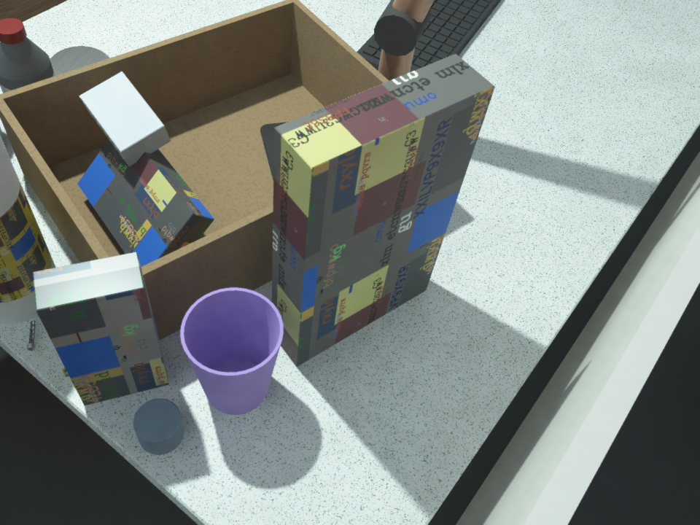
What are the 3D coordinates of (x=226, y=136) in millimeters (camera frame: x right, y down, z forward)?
(-165, -168, 900)

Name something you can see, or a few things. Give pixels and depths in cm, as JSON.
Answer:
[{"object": "cylinder", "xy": [158, 426], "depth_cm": 62.3}]

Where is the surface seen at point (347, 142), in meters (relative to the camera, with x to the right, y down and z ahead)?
(-0.002, -0.087, 0.492)

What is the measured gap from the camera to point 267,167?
0.87 metres

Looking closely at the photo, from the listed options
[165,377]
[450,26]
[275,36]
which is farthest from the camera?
[450,26]

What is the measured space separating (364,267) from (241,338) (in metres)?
0.15

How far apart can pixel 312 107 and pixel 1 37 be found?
1.286ft

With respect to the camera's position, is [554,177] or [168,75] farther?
[554,177]

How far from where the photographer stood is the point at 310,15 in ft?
2.90

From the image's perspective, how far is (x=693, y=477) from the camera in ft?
4.57

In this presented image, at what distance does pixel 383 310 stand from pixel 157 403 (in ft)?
0.85

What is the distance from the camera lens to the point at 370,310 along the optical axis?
72.4cm

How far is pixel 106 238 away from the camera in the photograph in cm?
78.1

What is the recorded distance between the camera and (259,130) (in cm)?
91.4

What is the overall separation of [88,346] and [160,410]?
95mm

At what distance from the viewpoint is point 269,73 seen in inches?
37.87

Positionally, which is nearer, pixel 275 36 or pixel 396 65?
pixel 396 65

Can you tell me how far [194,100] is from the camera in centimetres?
90.9
